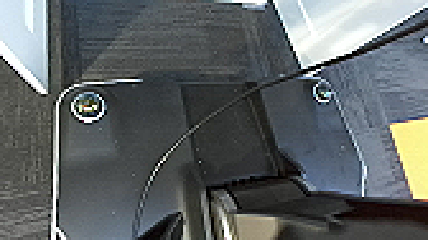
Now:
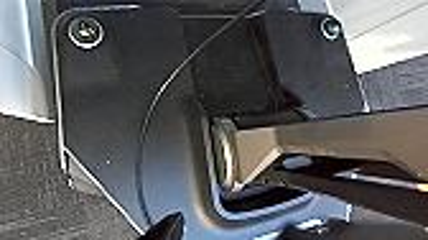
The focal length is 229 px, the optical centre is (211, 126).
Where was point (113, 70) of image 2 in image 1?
[113, 142]
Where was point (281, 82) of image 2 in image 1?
[278, 148]
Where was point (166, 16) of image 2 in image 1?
[167, 88]
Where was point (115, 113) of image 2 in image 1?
[113, 188]
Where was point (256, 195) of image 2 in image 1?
out of view
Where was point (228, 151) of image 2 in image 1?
[228, 232]
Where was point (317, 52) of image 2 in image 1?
[311, 116]
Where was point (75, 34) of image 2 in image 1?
[78, 108]
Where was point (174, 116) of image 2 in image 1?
[172, 188]
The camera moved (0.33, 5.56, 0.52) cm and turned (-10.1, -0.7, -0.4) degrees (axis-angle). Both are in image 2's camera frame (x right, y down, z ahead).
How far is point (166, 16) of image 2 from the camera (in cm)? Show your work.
Match in image 1: (167, 88)
Lens distortion: small
Without the rotation = (167, 88) rotated by (10.1, 0.7, 0.4) degrees = (168, 45)
Disparity in y = 45 - 16 = 29 px
Pixels from centre = 45 - 126 = -81 px
Depth = (focal length * move down - pixels from centre * move ahead) / disparity = (229 * 5.56 - (-81) * 0.52) / 29 = (1273.24 - (-42.12)) / 29 = 1315.36 / 29 = 45.4 cm
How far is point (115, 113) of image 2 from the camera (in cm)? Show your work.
Match in image 1: (113, 188)
Lens distortion: small
Without the rotation = (113, 188) rotated by (10.1, 0.7, 0.4) degrees = (119, 145)
Disparity in y = 145 - 113 = 32 px
Pixels from centre = 145 - 126 = 19 px
Depth = (focal length * move down - pixels from centre * move ahead) / disparity = (229 * 5.56 - 19 * 0.52) / 32 = (1273.24 - 9.88) / 32 = 1263.36 / 32 = 39.5 cm
